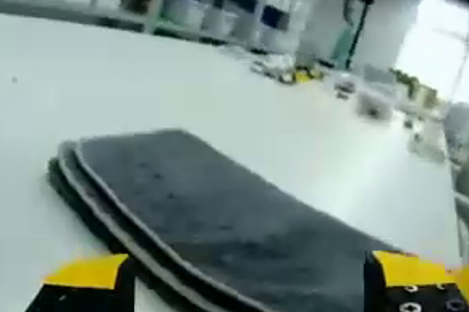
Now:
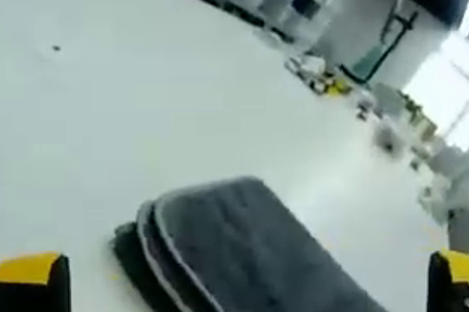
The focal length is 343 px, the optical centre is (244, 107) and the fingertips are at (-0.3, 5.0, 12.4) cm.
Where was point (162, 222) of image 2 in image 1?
[86, 160]
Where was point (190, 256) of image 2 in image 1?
[123, 192]
